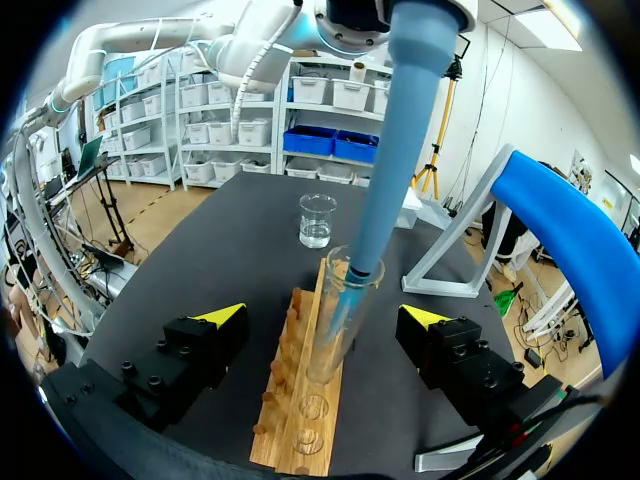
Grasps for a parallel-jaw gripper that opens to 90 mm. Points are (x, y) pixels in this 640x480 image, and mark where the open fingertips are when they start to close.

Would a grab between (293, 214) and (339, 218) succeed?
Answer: Yes

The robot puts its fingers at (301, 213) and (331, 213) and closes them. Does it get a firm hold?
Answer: No

